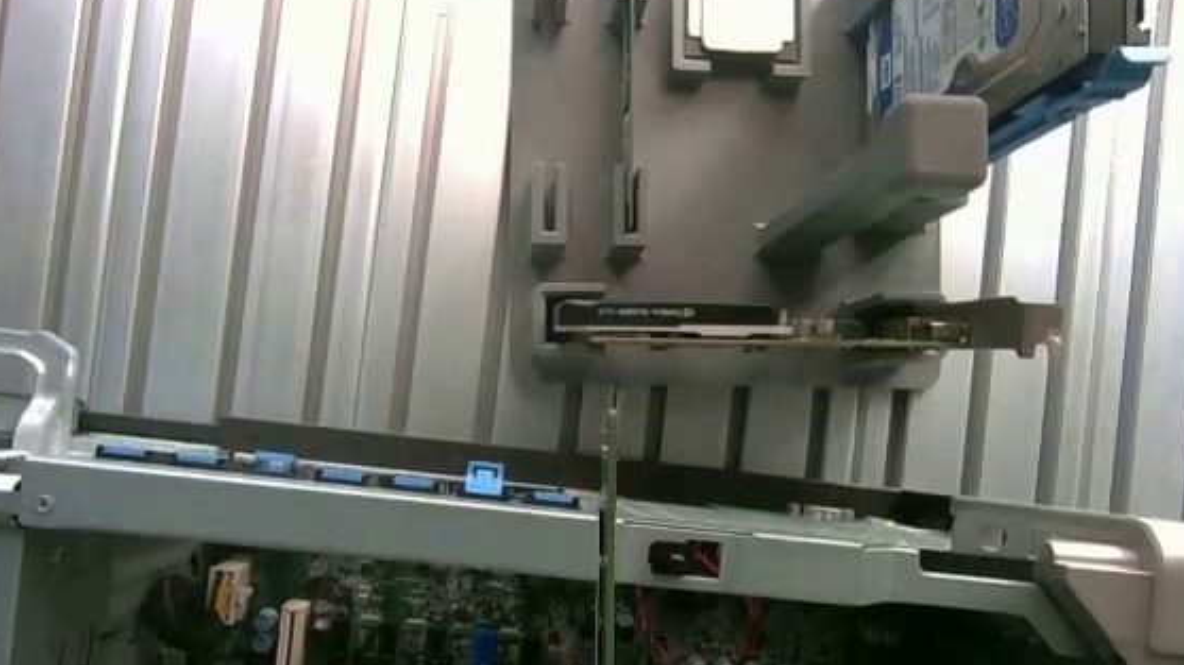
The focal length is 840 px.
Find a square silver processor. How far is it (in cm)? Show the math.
Position in the image: (742, 1)
Opposite edges: (687, 7), (796, 7)
Apparent span = 796 - 687 = 109 px
Actual span ≈ 5.1 cm
Distance = focal length · actual span / apparent span = 840 · 5.1 / 109 = 39.3 cm
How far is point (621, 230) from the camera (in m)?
0.37
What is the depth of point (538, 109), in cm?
38.7
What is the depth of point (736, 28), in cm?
38.1
